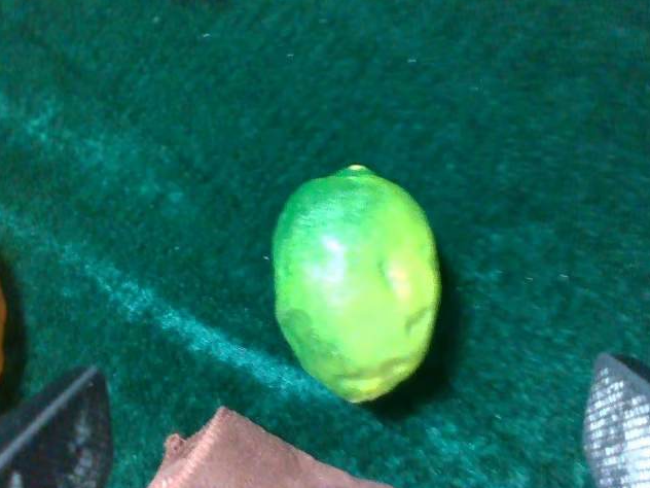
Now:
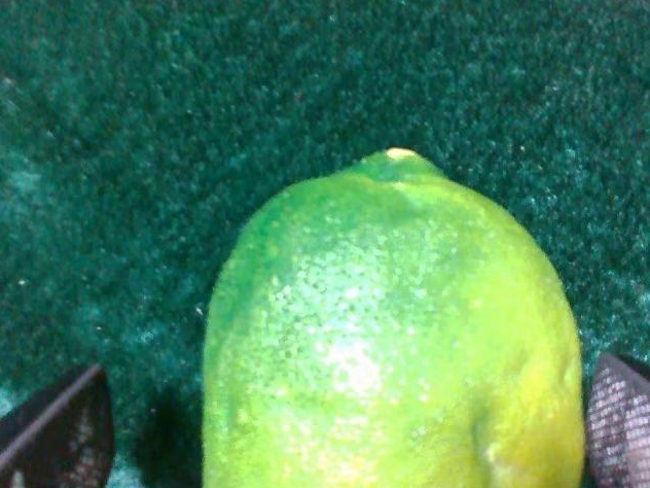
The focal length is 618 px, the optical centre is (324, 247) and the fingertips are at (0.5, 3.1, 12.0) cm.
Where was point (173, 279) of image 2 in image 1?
[251, 242]
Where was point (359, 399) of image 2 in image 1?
[333, 252]
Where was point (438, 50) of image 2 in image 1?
[380, 118]
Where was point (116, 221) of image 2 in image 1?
[222, 214]
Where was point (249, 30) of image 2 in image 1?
[283, 115]
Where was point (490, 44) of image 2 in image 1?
[404, 114]
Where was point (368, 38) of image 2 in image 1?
[343, 115]
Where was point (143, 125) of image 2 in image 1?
[233, 165]
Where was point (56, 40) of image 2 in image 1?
[186, 125]
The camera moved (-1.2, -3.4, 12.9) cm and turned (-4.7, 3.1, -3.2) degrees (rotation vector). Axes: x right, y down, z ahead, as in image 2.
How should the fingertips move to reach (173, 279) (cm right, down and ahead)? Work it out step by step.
In image 1: (251, 242)
Lens distortion: small
Corrected for the turn = (251, 242) rotated by (4.7, -3.1, 3.2) degrees = (218, 186)
Shift in y = 186 - 279 = -93 px
Pixels from centre = 186 - 247 = -61 px
Depth = (focal length · move down - pixels from centre · move ahead) / shift = (618 · (-3.4) - (-61) · 12.9) / (-93) = (-2101.2 - (-786.9)) / (-93) = -1314.3 / (-93) = 14.1 cm
Right of the camera = (x - centre x) · depth / focal length = (173 - 324) · 14.1 / 618 = -3.4 cm
Down from the camera = (y - centre y) · depth / focal length = (279 - 247) · 14.1 / 618 = 0.7 cm
From the fingertips = (right, down, depth) - fingertips = (-3.4, 0.7, 14.1) - (0.5, 3.1, 12.0) = (-3.9, -2.4, 2.1) cm
Between the fingers? no
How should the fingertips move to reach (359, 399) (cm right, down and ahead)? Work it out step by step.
In image 1: (333, 252)
Lens distortion: small
Corrected for the turn = (333, 252) rotated by (4.7, -3.1, 3.2) degrees = (301, 201)
Shift in y = 201 - 399 = -198 px
Pixels from centre = 201 - 247 = -46 px
Depth = (focal length · move down - pixels from centre · move ahead) / shift = (618 · (-3.4) - (-46) · 12.9) / (-198) = (-2101.2 - (-593.4)) / (-198) = -1507.8 / (-198) = 7.6 cm
Right of the camera = (x - centre x) · depth / focal length = (359 - 324) · 7.6 / 618 = 0.4 cm
Down from the camera = (y - centre y) · depth / focal length = (399 - 247) · 7.6 / 618 = 1.9 cm
From the fingertips = (right, down, depth) - fingertips = (0.4, 1.9, 7.6) - (0.5, 3.1, 12.0) = (-0.1, -1.2, -4.4) cm
Between the fingers? no
